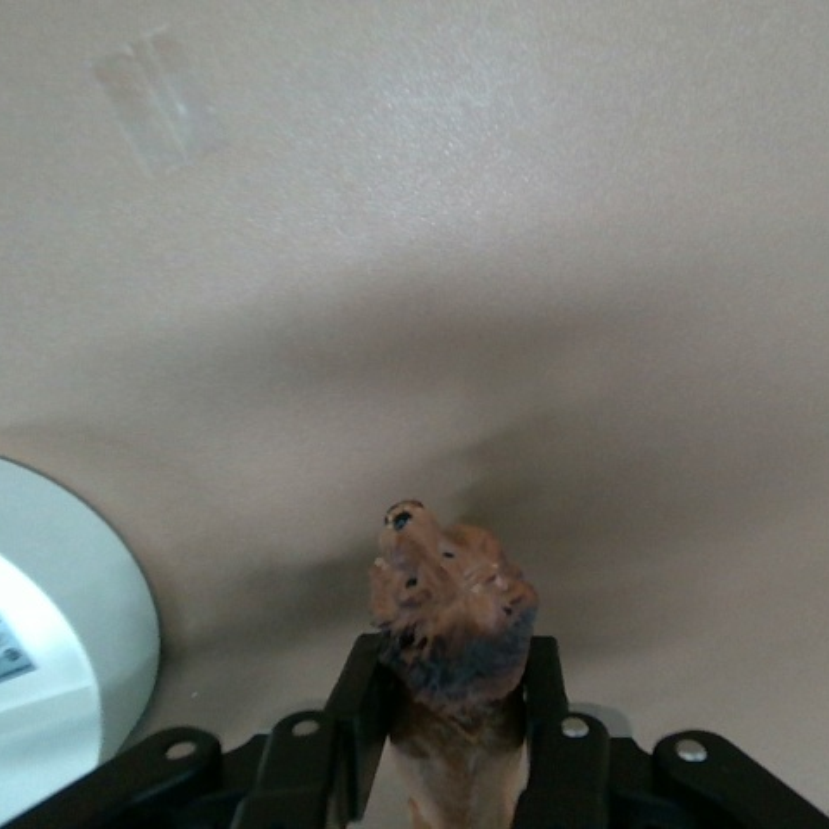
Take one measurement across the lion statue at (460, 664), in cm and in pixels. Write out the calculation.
Physical size ≈ 3.2 cm
Edge pixels: (384, 664), (525, 664)
Size in pixels = 525 - 384 = 141 px
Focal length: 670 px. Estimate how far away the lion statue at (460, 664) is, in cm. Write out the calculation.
Distance from the camera = focal length · physical size / size in pixels = 670 · 3.2 / 141 = 15.2 cm
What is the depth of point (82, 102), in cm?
16.1
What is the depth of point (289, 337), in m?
0.181
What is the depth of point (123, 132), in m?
0.164
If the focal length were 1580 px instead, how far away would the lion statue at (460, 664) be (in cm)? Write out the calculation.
Distance from the camera = focal length · physical size / size in pixels = 1580 · 3.2 / 141 = 35.9 cm
